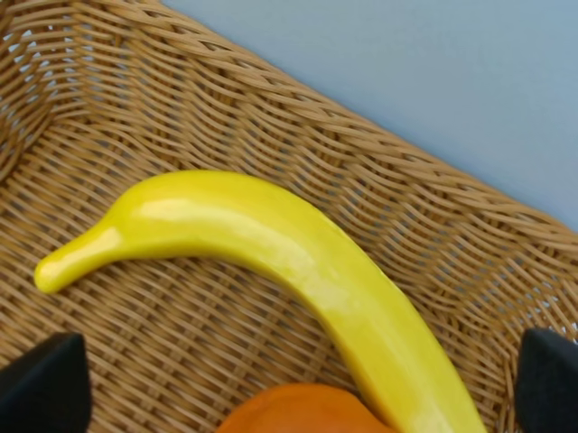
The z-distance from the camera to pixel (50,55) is 22.0 cm.
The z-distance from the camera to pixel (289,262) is 19.6 cm.
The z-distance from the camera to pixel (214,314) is 22.1 cm.
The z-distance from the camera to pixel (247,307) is 22.5 cm.
